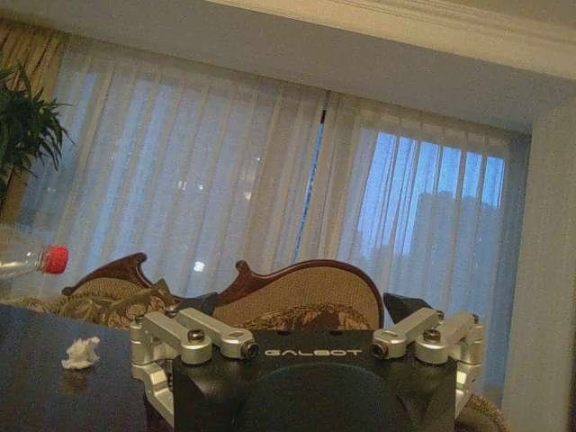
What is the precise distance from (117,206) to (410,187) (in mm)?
2206

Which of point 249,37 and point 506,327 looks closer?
point 249,37

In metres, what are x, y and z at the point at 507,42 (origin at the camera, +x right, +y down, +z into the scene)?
(1.159, -0.915, 1.819)

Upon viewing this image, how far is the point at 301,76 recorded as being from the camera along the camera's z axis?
7.894 feet

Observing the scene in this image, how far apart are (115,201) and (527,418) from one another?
285.7 cm

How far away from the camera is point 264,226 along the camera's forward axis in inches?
102.53

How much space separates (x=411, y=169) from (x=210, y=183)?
1.540 m

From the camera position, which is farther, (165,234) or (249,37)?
(165,234)

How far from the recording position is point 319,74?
2.329 metres

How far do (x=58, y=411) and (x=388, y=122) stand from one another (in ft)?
9.135

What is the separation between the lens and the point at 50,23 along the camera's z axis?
8.107ft

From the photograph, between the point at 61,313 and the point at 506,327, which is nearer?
the point at 61,313

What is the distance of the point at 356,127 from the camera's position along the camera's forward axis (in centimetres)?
274.0

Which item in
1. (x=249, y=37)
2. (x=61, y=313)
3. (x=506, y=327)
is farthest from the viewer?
(x=506, y=327)

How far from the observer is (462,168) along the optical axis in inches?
106.49

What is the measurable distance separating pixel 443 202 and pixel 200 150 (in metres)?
1.883

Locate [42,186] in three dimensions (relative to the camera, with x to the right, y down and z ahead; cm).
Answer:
(-178.7, -23.3, 257.7)

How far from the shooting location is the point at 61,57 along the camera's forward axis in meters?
2.657

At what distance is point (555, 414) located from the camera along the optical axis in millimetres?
1629

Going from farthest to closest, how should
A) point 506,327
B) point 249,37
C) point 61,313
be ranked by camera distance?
point 506,327 > point 249,37 > point 61,313

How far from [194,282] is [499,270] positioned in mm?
2218

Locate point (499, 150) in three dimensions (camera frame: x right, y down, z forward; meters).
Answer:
(1.677, -0.526, 2.722)

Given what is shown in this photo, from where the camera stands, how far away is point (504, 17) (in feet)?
5.882
